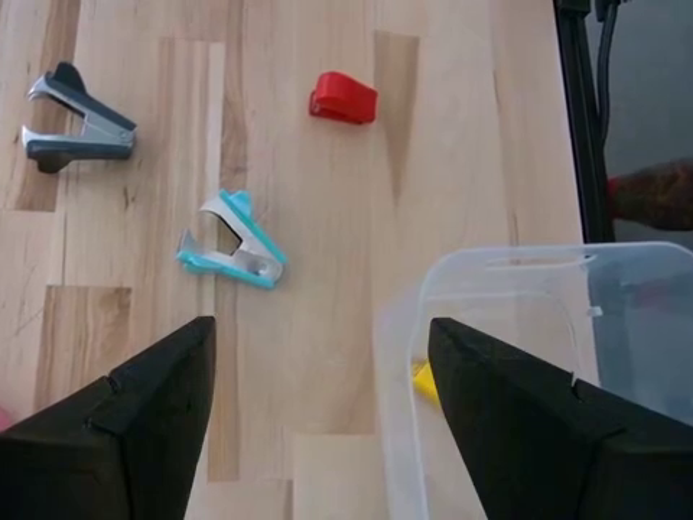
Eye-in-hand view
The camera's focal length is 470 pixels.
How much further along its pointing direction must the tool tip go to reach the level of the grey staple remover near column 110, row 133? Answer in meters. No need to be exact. 0.16
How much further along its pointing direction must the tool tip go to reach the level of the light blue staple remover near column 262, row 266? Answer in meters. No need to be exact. 0.14
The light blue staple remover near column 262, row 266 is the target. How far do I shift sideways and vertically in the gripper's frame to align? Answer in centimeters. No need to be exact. 2 to the left, 3 down
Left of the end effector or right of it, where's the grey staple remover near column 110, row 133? left
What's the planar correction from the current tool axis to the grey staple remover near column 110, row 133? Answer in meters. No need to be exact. 0.10 to the left, 0.04 up
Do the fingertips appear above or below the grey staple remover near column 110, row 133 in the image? below
